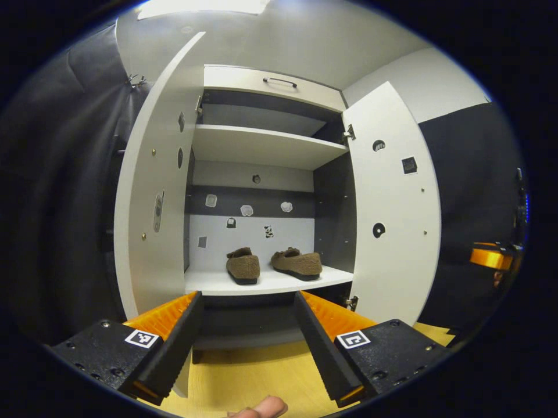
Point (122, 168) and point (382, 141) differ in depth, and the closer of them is point (122, 168).
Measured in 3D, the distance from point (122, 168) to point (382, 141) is 20.3 inches.
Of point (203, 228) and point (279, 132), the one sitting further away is point (203, 228).
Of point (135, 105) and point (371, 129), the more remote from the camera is point (135, 105).
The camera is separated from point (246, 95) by 18.5 inches.
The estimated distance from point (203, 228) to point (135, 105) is 30.6 inches.
